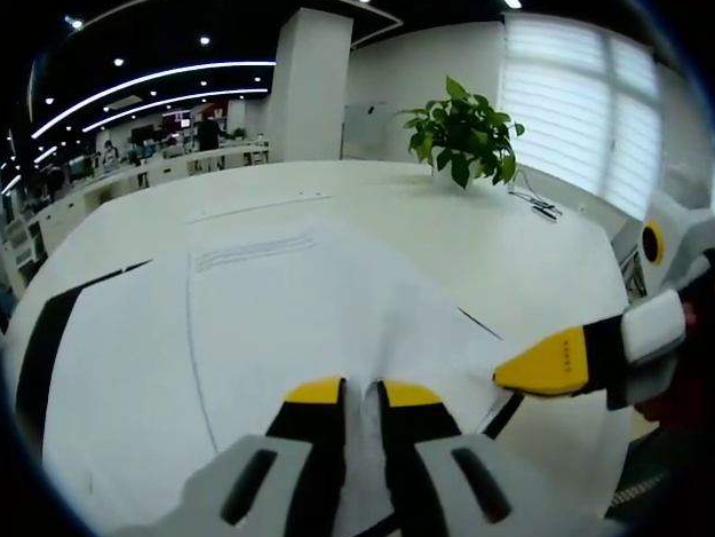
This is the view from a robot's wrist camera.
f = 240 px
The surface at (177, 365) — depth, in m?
The camera is 0.11m from the surface at (177, 365).
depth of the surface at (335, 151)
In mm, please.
The surface at (335, 151) sits about 2743mm away.
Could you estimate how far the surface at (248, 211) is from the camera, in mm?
The surface at (248, 211) sits about 367mm away.
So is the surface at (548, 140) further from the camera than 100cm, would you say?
yep
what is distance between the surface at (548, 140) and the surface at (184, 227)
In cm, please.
Around 246cm, point to point.
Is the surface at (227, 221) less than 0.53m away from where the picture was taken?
yep
